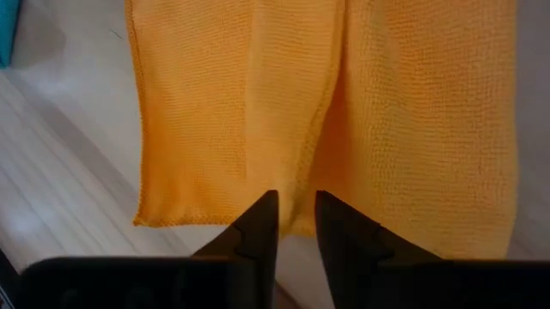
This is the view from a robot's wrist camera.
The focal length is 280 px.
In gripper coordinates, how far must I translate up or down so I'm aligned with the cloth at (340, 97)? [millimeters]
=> 39mm up
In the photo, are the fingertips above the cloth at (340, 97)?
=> no
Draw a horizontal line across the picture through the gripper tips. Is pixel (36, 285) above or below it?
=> below
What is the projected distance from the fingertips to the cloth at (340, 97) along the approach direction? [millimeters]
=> 22mm
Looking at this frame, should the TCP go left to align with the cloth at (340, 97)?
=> no
